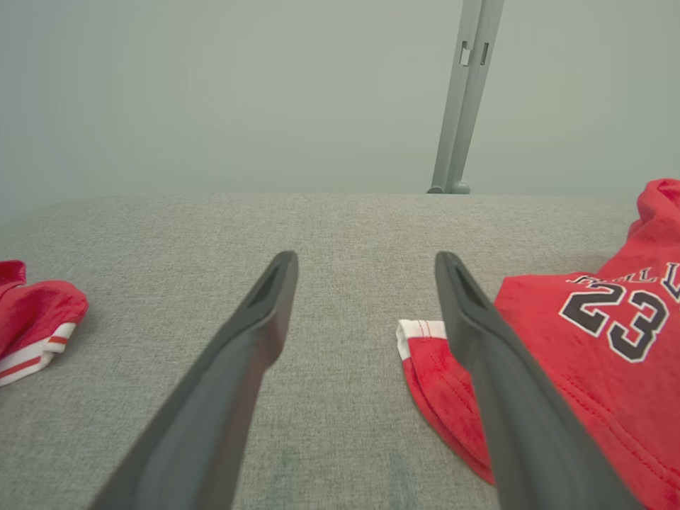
Operator: For this image, determine the depth of the point at x=33, y=408. In centimeters, please. Reply in plain English.
Robot: 17.5 centimeters.
Operator: Give me the range from the camera to the point at x=304, y=471. In centimeters, please. Reply in plain English.
Robot: Depth: 15.4 centimeters.
Operator: Compare the point at x=358, y=170 with the point at x=161, y=207: which one is closer to the camera? Reply in plain English.
Robot: The point at x=161, y=207 is the nearer one.
Operator: Could you estimate how far the point at x=25, y=312 is from the camera? In centimeters, please. Reply in plain English.
Robot: Somewhere near 19.3 centimeters.
